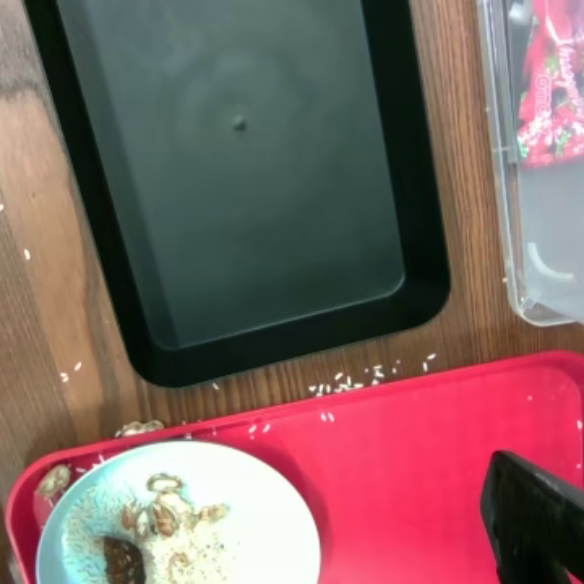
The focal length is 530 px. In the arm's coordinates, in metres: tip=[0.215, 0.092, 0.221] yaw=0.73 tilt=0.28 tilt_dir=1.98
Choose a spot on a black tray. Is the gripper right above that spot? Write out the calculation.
Black tray: pixel (239, 104)
Spot straight below the gripper: (196, 274)
Gap right in the image ≈ 0.024 m
Gap up in the image ≈ 0.100 m
Image right, in the arm's axes = (cos(yaw), sin(yaw)) = (cos(0.73), sin(0.73)) = (0.745, 0.667)
Image up, in the arm's axes = (-sin(yaw), cos(yaw)) = (-0.667, 0.745)
Move = gap right · image right + gap up · image up = 0.024 · (0.745, 0.667) + 0.100 · (-0.667, 0.745) = (-0.049, 0.091) m
Target = tip + move = (0.215, 0.092) + (-0.049, 0.091) = (0.166, 0.183) m
Length of the move = √((-0.049)² + 0.091²) = 0.103 m
Lined up (within 0.02 m)? 0.103 ≥ 0.02, so no
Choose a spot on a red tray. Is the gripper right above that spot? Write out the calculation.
Red tray: pixel (380, 448)
Spot straight below the gripper: (196, 274)
Gap right in the image ≈ 0.126 m
Gap up in the image ≈ -0.121 m
Image right, in the arm's axes = (cos(yaw), sin(yaw)) = (cos(0.73), sin(0.73)) = (0.745, 0.667)
Image up, in the arm's axes = (-sin(yaw), cos(yaw)) = (-0.667, 0.745)
Move = gap right · image right + gap up · image up = 0.126 · (0.745, 0.667) + (-0.121) · (-0.667, 0.745) = (0.175, -0.006) m
Target = tip + move = (0.215, 0.092) + (0.175, -0.006) = (0.390, 0.086) m
Length of the move = √(0.175² + (-0.006)²) = 0.175 m
Lined up (within 0.02 m)? 0.175 ≥ 0.02, so no
